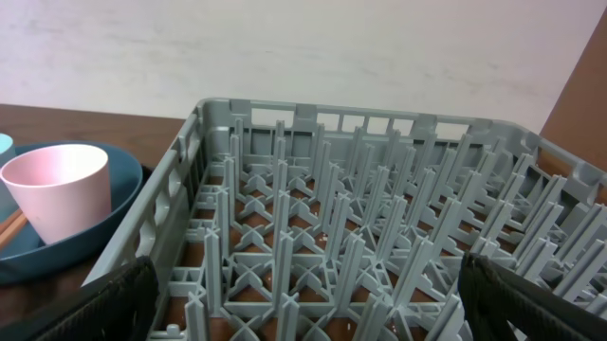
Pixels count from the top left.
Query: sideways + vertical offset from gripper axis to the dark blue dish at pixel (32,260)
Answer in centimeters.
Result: 21.5 left / 9.6 down
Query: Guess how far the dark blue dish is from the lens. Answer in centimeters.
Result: 24.3
